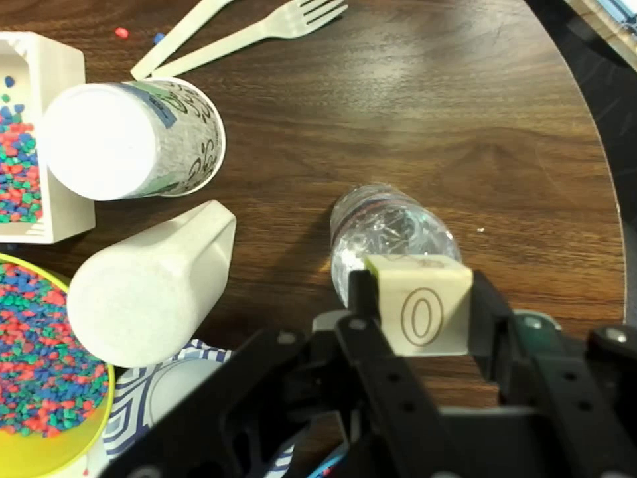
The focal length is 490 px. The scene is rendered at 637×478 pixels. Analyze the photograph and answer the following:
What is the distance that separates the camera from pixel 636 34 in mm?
591

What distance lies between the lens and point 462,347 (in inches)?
6.34

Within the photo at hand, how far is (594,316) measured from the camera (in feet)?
1.299

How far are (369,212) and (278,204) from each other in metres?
0.157

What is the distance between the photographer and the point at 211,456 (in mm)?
85

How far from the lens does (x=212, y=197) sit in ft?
1.267

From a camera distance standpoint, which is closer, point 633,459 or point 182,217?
point 633,459

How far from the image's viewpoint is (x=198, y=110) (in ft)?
1.111

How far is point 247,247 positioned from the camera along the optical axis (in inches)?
15.51

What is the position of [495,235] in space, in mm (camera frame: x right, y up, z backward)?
(141, 3, -386)

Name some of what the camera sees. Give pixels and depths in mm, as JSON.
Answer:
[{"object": "patterned paper cup", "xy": [182, 142], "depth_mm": 299}, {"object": "cream box", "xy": [62, 76], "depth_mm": 337}, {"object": "white mug", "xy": [131, 303], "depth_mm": 294}, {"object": "block", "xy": [425, 315], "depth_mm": 159}, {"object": "bottle", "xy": [390, 228], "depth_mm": 224}, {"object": "yellow bowl", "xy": [1, 445], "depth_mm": 385}]

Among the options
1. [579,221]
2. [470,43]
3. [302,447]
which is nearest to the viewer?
[470,43]

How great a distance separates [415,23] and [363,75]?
2.03 inches

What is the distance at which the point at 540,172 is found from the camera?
0.375 metres

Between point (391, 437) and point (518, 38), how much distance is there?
0.357m

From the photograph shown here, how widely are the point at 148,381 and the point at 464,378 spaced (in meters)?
0.264

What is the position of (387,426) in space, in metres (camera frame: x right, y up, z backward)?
(0.012, -0.032, -0.083)

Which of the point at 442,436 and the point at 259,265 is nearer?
the point at 442,436
